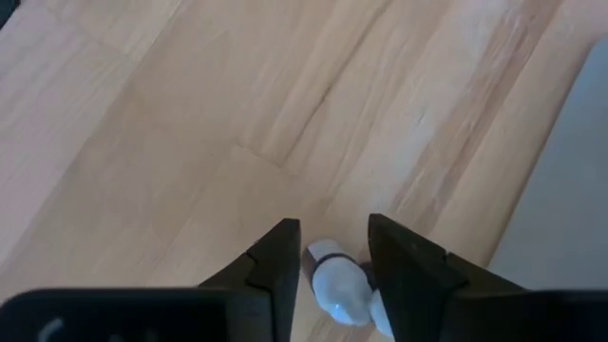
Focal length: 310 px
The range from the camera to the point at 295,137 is 0.127 m.
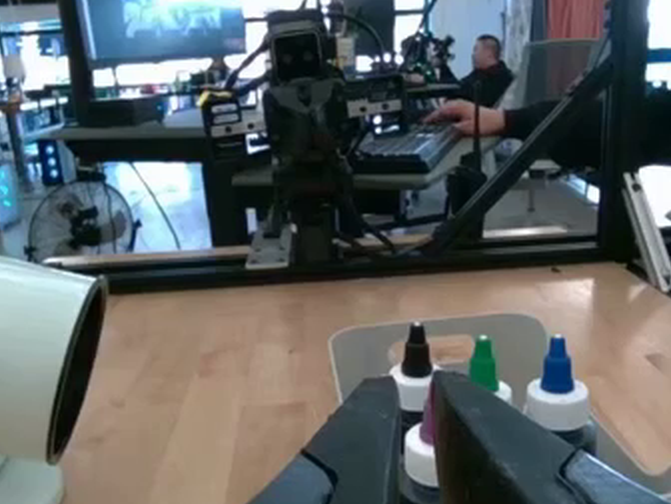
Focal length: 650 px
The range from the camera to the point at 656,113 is 0.769 m.
